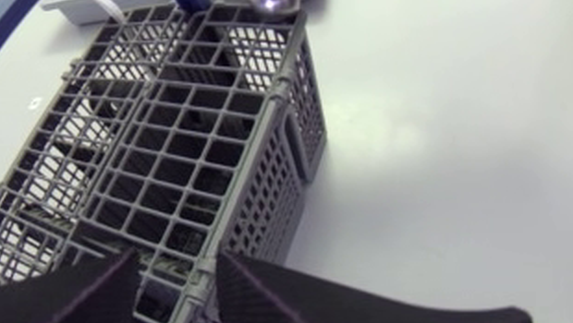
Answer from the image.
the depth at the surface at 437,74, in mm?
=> roughly 337 millimetres
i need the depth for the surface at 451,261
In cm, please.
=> roughly 25.9 centimetres
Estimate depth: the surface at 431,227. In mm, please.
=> roughly 274 millimetres
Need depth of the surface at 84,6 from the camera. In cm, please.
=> roughly 44.4 centimetres
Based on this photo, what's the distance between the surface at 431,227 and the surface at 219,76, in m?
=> roughly 0.172 metres
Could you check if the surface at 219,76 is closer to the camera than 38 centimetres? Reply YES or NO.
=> YES
